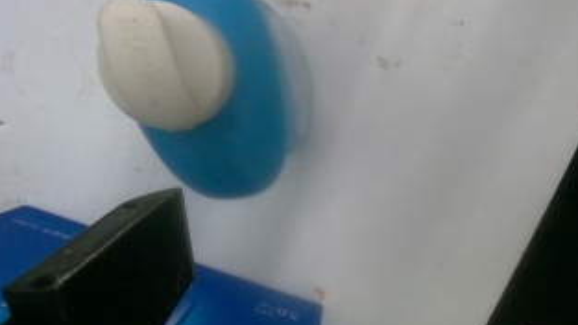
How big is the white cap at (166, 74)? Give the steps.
True size ~ 3.2 cm
Opposite edges: (166, 2), (166, 128)
Size in pixels = 128 - 2 = 126 px
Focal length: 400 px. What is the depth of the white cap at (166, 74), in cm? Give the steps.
Depth = focal length * true size / size in pixels = 400 * 3.2 / 126 = 10.2 cm
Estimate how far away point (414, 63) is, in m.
0.286
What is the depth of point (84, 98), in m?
0.288
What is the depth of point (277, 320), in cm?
29.0
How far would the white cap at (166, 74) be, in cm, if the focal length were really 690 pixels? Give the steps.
Depth = focal length * true size / size in pixels = 690 * 3.2 / 126 = 17.5 cm
